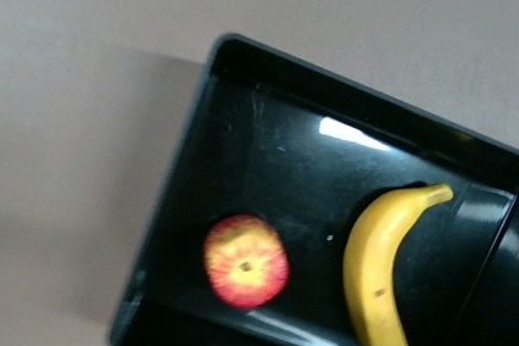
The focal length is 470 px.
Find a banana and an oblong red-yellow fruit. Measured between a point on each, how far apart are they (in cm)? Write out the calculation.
Banana: at (384, 223), depth ≈ 39.9 cm
Oblong red-yellow fruit: at (246, 262), depth ≈ 37.1 cm
Difference across the image ≈ 12.2 cm
Depth difference = 39.9 − 37.1 = 2.8 cm
Total distance = √(difference across the image² + depth difference²) = √(12.2² + 2.8²) = 12.5 cm
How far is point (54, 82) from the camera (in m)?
0.406
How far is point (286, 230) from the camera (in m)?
0.436
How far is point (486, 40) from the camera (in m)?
0.411
